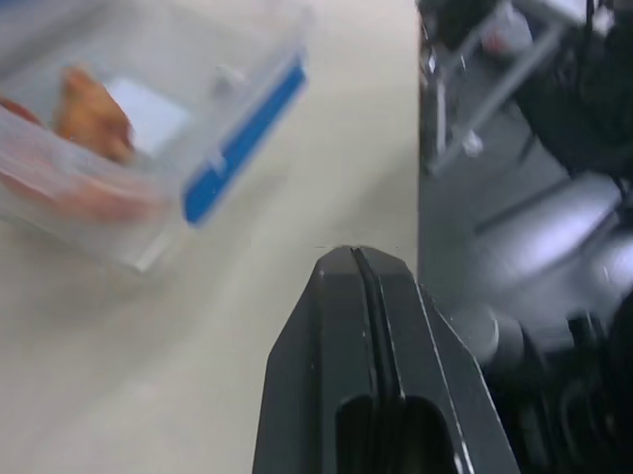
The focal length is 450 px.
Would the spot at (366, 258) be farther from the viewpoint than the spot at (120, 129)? no
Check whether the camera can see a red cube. no
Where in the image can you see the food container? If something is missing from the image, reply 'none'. (131, 128)
